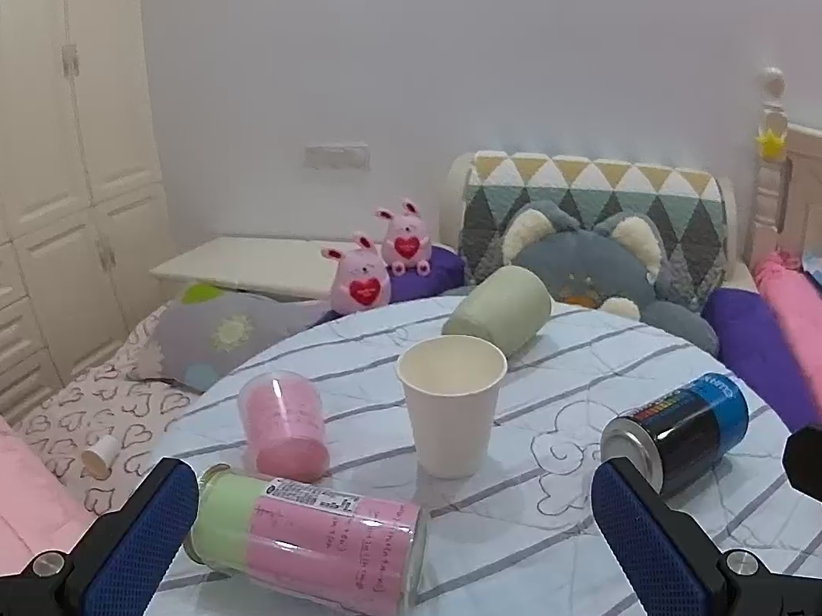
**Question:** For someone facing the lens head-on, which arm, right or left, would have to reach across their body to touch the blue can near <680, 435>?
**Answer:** Right

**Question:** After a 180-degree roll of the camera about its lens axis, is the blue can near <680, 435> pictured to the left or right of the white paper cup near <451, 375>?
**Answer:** Left

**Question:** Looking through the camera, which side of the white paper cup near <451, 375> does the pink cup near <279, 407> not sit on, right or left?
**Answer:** Right

